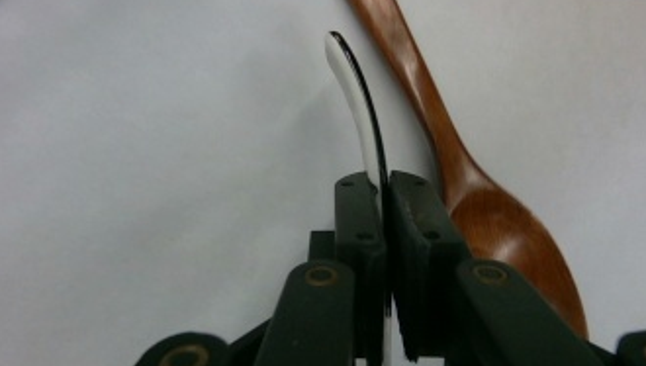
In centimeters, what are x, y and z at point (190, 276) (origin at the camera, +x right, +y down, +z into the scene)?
(-3.7, 2.7, 12.3)

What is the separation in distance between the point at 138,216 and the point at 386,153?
0.245ft

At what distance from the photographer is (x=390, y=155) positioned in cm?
13.3

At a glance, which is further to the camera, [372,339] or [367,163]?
[367,163]

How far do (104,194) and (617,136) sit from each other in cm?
16.8

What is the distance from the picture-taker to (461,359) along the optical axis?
68 millimetres

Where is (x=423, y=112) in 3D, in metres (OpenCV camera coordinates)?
(0.030, -0.021, 0.126)

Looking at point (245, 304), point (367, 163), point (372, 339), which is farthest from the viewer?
point (245, 304)

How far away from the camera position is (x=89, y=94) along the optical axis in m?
0.120

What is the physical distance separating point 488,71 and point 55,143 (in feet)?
0.433

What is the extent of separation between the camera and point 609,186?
0.473 ft

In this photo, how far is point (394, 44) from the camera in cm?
12.6

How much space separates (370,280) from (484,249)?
0.147 feet

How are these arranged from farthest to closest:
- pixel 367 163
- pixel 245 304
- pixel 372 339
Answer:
pixel 245 304, pixel 367 163, pixel 372 339

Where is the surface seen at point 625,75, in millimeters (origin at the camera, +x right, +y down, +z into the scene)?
(109, -39, 146)

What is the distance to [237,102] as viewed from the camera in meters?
0.126

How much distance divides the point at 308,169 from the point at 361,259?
5.8 cm

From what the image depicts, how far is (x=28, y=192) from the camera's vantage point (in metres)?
0.117

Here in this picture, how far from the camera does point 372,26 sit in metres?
0.127

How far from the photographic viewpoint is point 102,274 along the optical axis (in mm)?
119

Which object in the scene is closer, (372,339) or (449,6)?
(372,339)

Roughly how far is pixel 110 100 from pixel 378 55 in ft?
0.262

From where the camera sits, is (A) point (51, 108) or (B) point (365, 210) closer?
(B) point (365, 210)
